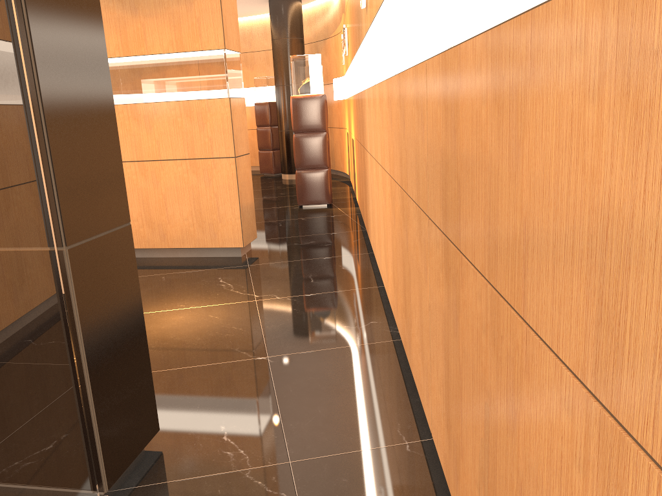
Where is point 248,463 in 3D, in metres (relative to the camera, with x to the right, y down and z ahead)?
(-0.32, 0.83, 2.21)

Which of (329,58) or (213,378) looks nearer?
(213,378)

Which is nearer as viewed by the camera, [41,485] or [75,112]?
[41,485]

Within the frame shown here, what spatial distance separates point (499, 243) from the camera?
1129mm

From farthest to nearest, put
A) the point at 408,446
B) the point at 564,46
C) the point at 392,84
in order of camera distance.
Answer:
the point at 392,84 > the point at 408,446 > the point at 564,46

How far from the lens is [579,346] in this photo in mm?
777

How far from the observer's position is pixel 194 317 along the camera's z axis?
384cm

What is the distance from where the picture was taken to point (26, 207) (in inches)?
64.2

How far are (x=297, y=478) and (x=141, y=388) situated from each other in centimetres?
70

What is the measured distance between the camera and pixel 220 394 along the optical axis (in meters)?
2.77

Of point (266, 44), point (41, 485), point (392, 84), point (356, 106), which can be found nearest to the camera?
point (41, 485)

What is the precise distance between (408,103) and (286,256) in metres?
3.18

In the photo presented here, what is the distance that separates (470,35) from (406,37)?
1.05m

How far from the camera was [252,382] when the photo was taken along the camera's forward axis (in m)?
2.88

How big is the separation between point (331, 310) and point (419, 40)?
219 centimetres

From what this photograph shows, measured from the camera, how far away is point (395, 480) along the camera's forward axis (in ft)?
6.76

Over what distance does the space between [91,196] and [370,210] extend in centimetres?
324

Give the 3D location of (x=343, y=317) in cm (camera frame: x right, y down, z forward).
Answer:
(8, 45, 369)

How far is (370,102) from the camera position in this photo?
4.34m

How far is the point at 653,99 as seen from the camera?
569 mm

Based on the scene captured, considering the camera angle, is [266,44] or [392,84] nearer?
[392,84]

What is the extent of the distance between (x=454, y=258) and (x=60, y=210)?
3.93 feet

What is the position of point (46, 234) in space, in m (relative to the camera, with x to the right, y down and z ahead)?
(-0.86, -0.04, 1.73)
